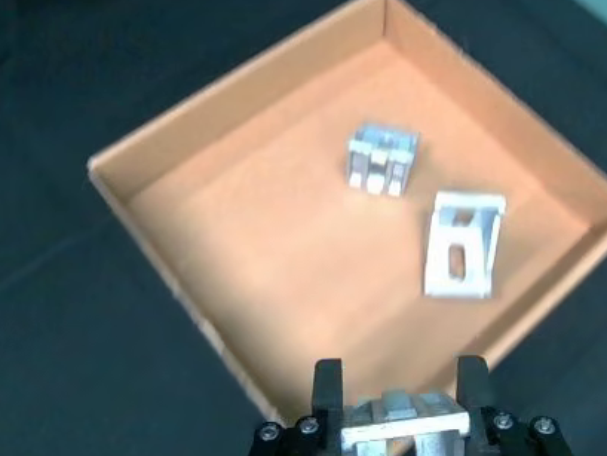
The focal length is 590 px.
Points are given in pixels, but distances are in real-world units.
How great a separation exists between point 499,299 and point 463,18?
0.198m

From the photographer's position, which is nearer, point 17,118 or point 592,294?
point 592,294

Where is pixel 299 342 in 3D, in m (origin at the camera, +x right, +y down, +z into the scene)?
(-0.002, 0.057, 0.301)

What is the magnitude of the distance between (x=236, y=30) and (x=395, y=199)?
0.162m

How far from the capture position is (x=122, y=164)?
1.029 feet

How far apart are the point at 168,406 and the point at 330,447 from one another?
171 millimetres

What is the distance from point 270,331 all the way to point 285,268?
1.37 inches

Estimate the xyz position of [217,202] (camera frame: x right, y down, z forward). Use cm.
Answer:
(-4.8, -1.5, 33.4)

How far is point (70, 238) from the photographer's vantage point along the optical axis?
33.2cm

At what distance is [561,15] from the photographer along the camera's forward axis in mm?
381

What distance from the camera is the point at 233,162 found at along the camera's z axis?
0.344 metres

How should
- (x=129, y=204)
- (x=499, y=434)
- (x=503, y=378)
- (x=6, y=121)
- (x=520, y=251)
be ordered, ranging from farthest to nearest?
1. (x=6, y=121)
2. (x=129, y=204)
3. (x=520, y=251)
4. (x=503, y=378)
5. (x=499, y=434)

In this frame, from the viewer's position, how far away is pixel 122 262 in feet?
1.065

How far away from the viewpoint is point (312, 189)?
1.099 feet

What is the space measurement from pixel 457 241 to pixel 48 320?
0.217m

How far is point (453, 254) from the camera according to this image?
315 millimetres

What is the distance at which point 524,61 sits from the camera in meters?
0.369

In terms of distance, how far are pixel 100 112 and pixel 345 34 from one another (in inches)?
6.19

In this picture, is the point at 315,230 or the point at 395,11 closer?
the point at 315,230

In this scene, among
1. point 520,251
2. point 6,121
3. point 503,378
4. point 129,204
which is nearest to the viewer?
point 503,378

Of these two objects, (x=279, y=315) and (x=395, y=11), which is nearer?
(x=279, y=315)

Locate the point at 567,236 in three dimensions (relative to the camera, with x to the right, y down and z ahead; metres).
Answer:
(0.149, 0.005, 0.318)

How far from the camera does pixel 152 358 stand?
303 millimetres
